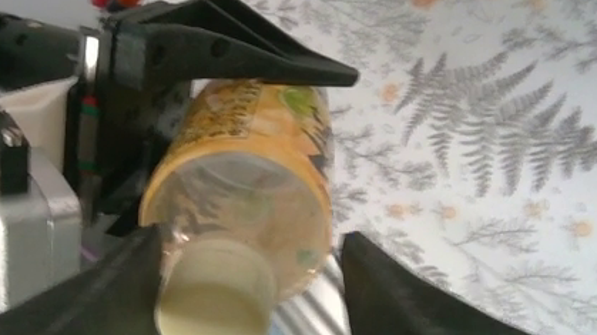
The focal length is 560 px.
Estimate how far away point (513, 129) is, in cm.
39.3
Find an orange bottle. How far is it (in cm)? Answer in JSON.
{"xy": [250, 163], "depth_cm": 16.7}
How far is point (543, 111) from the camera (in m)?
0.382
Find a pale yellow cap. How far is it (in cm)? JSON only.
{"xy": [213, 317], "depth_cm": 14.3}
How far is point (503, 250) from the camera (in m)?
0.390
